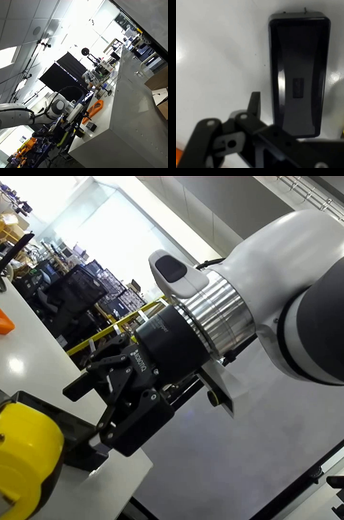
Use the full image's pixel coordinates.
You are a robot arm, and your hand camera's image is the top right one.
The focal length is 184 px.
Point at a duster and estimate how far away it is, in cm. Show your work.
Pixel: (298, 69)
Opposite edges: (271, 74), (325, 74)
Size in the image = 325 - 271 = 54 px
True size ≈ 4.8 cm
Depth = focal length × true size / size in the image = 184 × 4.8 / 54 = 16.4 cm
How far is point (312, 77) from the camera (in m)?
0.161
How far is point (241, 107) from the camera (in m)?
0.206
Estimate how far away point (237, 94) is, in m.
0.199
